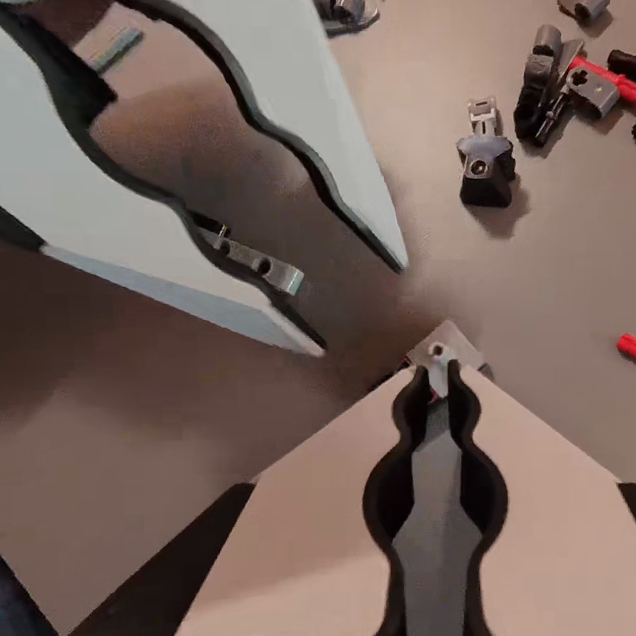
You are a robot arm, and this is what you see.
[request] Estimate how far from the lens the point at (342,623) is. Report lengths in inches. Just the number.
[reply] 2.6
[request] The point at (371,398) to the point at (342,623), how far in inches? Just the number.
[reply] 2.1
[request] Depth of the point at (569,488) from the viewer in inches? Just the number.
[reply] 3.3
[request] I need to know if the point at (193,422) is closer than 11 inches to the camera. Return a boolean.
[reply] true
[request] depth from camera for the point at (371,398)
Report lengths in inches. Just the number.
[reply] 4.5
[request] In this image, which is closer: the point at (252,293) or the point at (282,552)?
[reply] point at (282,552)
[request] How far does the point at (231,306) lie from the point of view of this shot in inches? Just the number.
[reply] 5.8
